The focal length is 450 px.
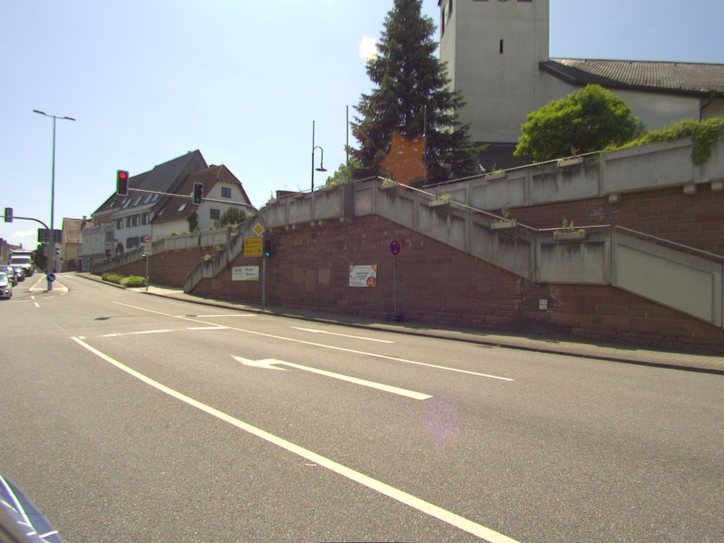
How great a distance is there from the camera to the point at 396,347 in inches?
431

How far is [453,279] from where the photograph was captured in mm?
14755

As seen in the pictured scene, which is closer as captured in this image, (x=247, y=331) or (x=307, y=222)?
(x=247, y=331)

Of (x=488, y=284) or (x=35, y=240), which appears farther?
(x=35, y=240)

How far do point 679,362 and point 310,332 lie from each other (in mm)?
9507

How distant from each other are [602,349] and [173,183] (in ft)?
195

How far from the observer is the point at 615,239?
10894mm

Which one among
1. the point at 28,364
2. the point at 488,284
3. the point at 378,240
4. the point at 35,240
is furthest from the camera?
the point at 35,240

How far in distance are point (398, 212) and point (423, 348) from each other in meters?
6.85

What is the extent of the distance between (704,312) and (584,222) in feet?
17.5

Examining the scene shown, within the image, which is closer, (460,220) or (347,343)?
(347,343)

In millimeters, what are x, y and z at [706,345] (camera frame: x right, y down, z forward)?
(7382, 1535, 9553)

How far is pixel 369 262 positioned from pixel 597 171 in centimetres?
861

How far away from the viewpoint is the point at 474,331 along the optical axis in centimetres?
1389

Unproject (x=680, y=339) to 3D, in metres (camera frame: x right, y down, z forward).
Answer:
(7.11, 1.47, 9.95)

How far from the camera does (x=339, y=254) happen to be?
1958 cm

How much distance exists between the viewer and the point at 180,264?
135 ft

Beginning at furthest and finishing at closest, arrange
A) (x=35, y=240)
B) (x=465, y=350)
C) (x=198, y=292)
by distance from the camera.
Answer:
(x=35, y=240), (x=198, y=292), (x=465, y=350)

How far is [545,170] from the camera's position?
1515 centimetres

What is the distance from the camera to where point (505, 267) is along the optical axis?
1314 cm

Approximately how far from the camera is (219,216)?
5374cm

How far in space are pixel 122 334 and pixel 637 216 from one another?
1509 cm

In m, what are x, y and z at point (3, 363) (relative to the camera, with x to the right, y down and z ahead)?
(-6.46, 1.61, 8.26)
